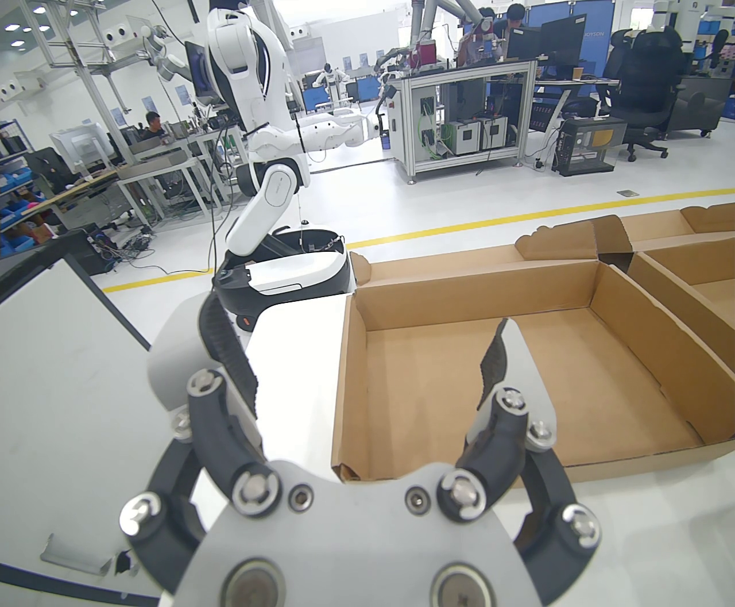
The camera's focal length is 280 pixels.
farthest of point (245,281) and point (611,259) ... point (245,281)
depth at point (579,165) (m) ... 2.36
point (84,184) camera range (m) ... 2.49
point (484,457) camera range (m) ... 0.07
